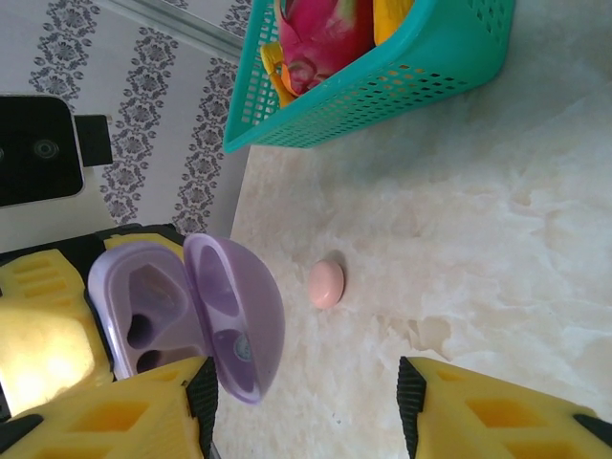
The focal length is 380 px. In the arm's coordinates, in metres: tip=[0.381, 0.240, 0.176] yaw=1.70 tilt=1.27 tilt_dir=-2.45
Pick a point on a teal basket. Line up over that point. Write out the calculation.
Teal basket: at (447, 50)
Spot straight below the gripper: right of the picture
Offset right in the picture ≈ 0.004 m
Offset up in the picture ≈ 0.188 m
Picture right, in the arm's axes = (cos(yaw), sin(yaw)) = (cos(1.70), sin(1.70)) = (-0.129, 0.992)
Picture up, in the arm's axes = (-sin(yaw), cos(yaw)) = (-0.992, -0.129)
Move = offset right × picture right + offset up × picture up = 0.004 × (-0.129, 0.992) + 0.188 × (-0.992, -0.129) = (-0.187, -0.020) m
Target = tip + move = (0.381, 0.240) + (-0.187, -0.020) = (0.194, 0.220) m
Distance to move = √((-0.187)² + (-0.020)²) = 0.188 m
Lined up to begin with (within 0.02 m)? 0.188 ≥ 0.02, so no
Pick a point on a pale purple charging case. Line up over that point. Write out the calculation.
Pale purple charging case: at (166, 311)
Spot straight below the gripper: right of the picture
Offset right in the picture ≈ -0.017 m
Offset up in the picture ≈ 0.016 m
Picture right, in the arm's axes = (cos(yaw), sin(yaw)) = (cos(1.70), sin(1.70)) = (-0.129, 0.992)
Picture up, in the arm's axes = (-sin(yaw), cos(yaw)) = (-0.992, -0.129)
Move = offset right × picture right + offset up × picture up = -0.017 × (-0.129, 0.992) + 0.016 × (-0.992, -0.129) = (-0.014, -0.019) m
Target = tip + move = (0.381, 0.240) + (-0.014, -0.019) = (0.367, 0.221) m
Distance to move = √((-0.014)² + (-0.019)²) = 0.024 m
Lined up to begin with (within 0.02 m)? 0.024 ≥ 0.02, so no
